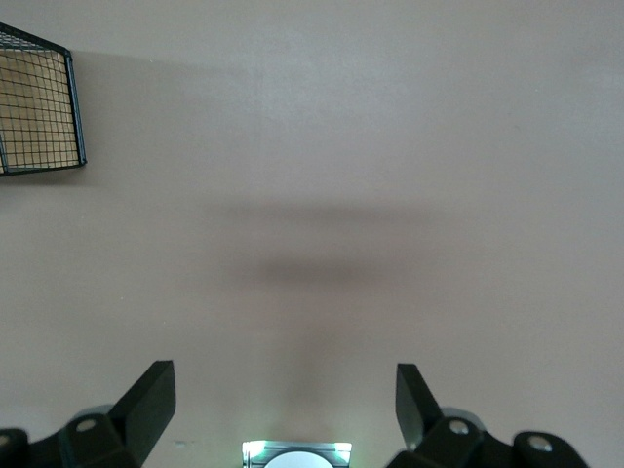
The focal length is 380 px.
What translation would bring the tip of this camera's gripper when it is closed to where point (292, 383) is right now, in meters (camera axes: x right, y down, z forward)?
(-0.028, 0.194, 0.482)

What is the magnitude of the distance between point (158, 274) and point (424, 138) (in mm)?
454

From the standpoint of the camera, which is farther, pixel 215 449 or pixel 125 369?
pixel 215 449

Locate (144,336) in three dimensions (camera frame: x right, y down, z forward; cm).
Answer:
(-28.0, 16.7, 62.0)

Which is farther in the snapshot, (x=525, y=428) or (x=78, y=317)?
(x=525, y=428)

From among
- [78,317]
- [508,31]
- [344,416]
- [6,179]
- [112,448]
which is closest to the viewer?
[112,448]

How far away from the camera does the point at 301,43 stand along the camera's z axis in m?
0.508

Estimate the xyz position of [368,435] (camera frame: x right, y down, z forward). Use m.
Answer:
(0.096, 0.360, 0.675)

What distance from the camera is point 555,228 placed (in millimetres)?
579

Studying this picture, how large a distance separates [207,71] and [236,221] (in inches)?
8.42

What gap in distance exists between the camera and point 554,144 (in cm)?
54.7

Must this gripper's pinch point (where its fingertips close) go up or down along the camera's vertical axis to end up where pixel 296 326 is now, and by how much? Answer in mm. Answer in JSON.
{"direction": "down", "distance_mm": 88}

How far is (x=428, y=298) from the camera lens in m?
0.607

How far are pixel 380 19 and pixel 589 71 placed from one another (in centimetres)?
30.1

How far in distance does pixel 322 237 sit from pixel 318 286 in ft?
0.263

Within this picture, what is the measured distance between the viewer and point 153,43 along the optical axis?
50.6cm

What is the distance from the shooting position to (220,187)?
1.829ft

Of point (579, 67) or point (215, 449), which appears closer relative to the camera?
point (579, 67)

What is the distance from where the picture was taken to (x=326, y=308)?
1.999 feet

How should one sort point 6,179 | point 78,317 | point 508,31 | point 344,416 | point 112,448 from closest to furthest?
point 112,448 < point 508,31 < point 6,179 < point 78,317 < point 344,416

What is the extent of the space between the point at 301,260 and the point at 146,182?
0.258 metres

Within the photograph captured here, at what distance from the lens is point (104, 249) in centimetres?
58.0

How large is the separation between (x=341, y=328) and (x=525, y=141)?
0.396 m

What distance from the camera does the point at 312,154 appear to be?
0.547 meters

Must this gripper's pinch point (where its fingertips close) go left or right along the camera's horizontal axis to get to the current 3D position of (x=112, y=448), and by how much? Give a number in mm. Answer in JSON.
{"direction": "left", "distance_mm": 42}

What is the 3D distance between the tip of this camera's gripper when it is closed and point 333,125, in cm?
43.2

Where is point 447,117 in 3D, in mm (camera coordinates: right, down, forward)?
(189, -168, 535)
